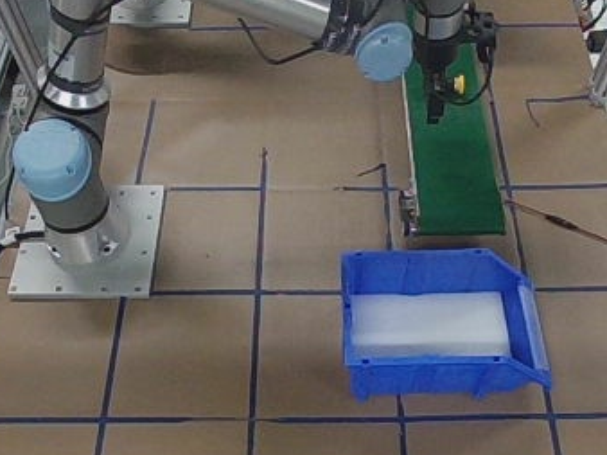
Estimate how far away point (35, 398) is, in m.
1.085
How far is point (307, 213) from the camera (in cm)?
126.6
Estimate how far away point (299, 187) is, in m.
1.303
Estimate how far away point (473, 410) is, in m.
1.066
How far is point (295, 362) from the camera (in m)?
1.112
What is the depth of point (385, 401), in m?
1.079
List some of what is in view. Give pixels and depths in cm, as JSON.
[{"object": "white foam pad right bin", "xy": [385, 324], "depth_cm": 111.4}, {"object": "red black wire pair", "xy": [564, 225], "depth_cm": 124.4}]
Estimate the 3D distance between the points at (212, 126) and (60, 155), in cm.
42.7
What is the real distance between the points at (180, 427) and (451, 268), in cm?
50.6
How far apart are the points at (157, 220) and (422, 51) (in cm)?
56.4
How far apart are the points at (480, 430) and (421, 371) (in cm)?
14.4
